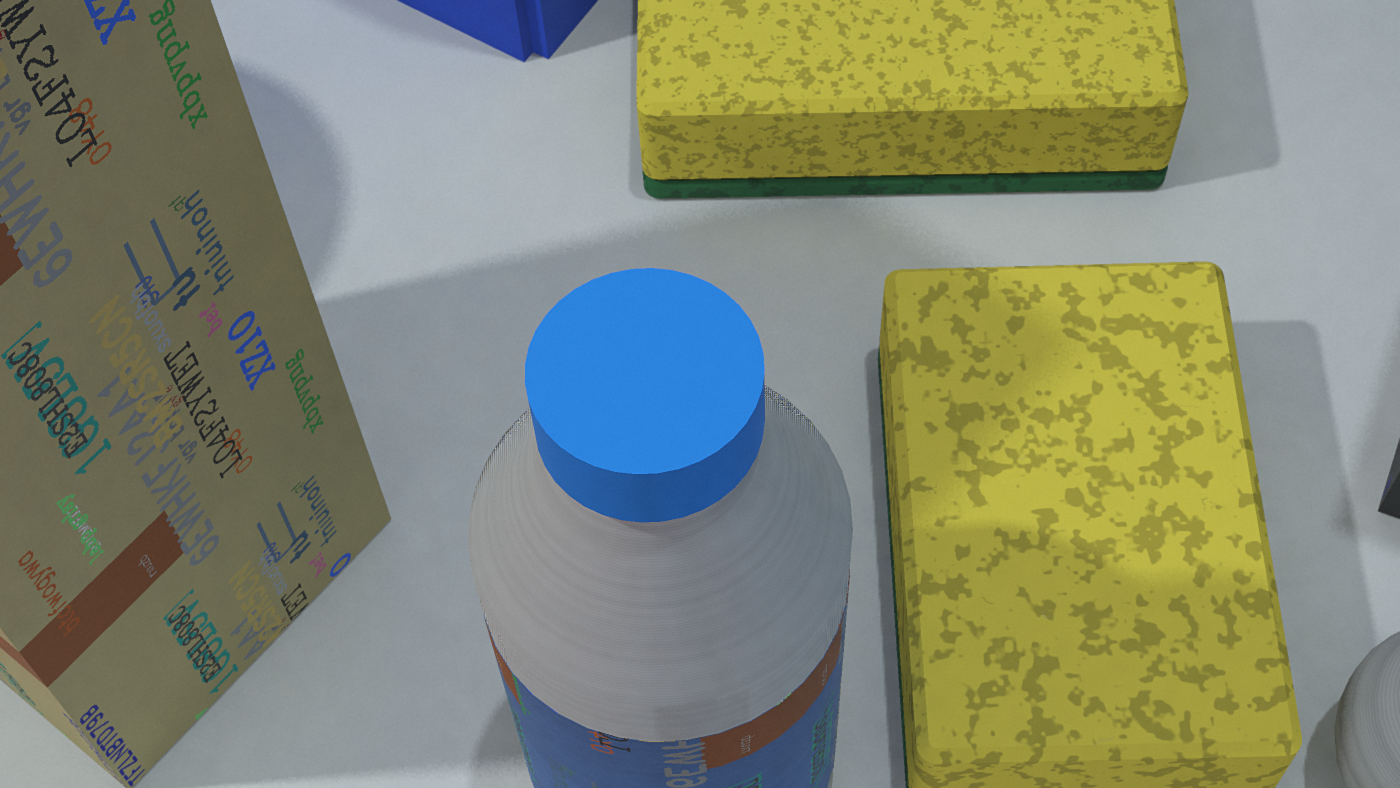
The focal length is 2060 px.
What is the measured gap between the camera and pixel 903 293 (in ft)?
1.288

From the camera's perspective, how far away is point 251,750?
383mm

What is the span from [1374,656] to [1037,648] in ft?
0.190

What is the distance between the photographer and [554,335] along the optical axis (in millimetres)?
260

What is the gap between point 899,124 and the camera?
42.0cm

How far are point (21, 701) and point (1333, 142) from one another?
29.4cm

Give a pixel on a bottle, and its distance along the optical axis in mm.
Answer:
[663, 550], 266 mm

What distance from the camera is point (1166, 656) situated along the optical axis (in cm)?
35.4

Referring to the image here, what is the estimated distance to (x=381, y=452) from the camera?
1.358 ft

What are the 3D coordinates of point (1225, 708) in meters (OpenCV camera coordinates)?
(0.089, 0.053, 0.349)

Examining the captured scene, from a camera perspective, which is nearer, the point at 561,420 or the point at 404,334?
the point at 561,420

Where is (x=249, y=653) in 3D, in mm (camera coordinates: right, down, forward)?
(-85, 49, 388)

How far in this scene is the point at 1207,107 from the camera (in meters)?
0.452

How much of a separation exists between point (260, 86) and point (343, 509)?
0.122 meters

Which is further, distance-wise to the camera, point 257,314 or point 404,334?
point 404,334

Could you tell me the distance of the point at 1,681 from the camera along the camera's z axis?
0.391 m

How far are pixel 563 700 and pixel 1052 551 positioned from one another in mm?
112

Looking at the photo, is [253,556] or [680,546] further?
[253,556]
